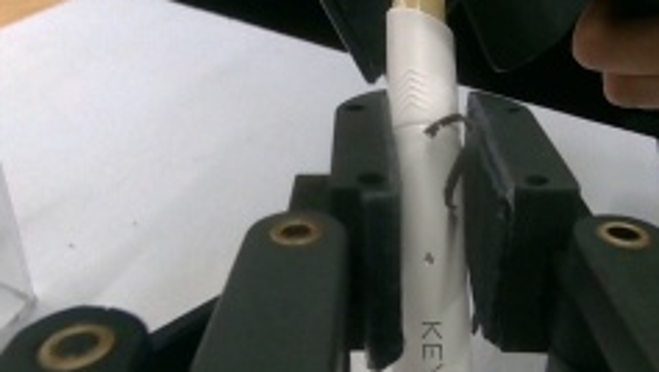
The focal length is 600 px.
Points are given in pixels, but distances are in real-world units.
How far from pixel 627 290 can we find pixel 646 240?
1.2 cm

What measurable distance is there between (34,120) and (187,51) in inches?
5.72

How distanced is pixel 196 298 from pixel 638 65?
8.20 inches

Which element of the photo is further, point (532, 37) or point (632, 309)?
point (532, 37)

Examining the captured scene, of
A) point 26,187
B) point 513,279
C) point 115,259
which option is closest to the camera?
point 513,279

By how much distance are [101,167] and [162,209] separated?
52 mm

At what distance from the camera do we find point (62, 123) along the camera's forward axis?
39.1 cm

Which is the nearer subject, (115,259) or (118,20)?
(115,259)

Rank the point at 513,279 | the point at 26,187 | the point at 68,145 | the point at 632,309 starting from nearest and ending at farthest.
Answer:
the point at 632,309 → the point at 513,279 → the point at 26,187 → the point at 68,145

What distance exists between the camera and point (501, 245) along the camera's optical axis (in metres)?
0.079

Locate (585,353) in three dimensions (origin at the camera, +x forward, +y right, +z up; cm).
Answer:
(7.2, 3.2, -2.1)

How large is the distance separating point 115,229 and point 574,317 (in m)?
0.280

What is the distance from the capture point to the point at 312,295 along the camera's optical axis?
2.51 inches

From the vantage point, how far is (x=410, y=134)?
0.312 ft

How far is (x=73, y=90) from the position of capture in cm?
42.6

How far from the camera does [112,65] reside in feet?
1.516

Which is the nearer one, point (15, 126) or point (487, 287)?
point (487, 287)

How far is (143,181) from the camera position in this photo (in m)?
0.351

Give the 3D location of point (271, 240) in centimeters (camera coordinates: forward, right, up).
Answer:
(7.3, -0.7, -0.7)

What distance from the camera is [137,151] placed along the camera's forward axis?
0.375 meters

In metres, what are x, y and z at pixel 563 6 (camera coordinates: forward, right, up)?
(0.099, 0.040, 0.030)

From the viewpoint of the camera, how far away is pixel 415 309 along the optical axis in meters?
0.088

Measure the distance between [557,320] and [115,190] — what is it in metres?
0.304
